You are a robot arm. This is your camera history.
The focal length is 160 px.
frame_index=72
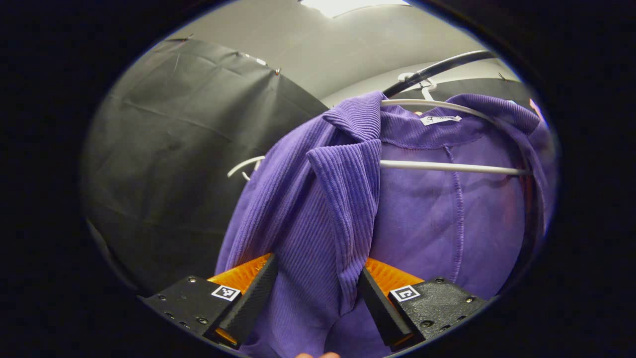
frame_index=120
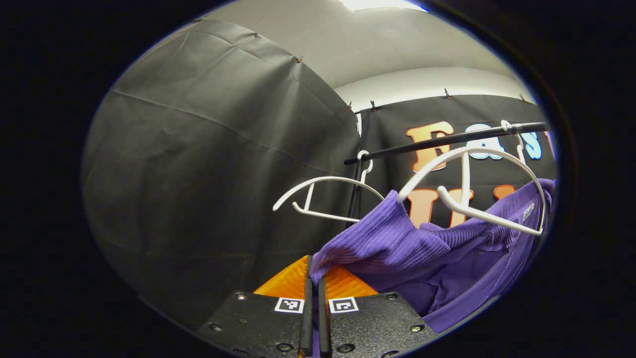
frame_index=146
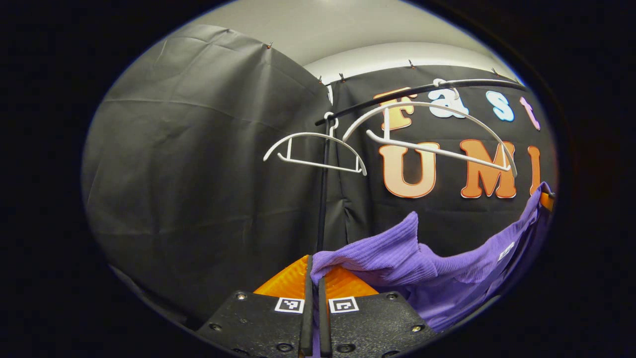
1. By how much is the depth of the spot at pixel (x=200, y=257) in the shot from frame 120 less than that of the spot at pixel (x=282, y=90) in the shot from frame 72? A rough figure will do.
0.49 meters
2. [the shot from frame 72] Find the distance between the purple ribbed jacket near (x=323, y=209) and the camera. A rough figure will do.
About 0.12 meters
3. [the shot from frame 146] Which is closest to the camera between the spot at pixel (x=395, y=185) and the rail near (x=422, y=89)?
The rail near (x=422, y=89)
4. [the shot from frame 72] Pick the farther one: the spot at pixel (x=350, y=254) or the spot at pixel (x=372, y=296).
The spot at pixel (x=350, y=254)
